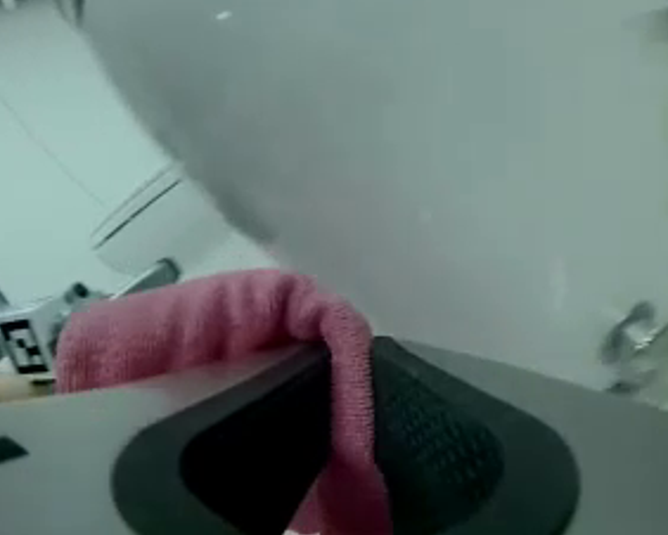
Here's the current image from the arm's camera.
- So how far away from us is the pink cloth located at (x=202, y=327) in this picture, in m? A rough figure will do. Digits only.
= 0.10
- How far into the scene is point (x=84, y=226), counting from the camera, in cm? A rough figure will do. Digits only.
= 215
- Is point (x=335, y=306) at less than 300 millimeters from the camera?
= yes
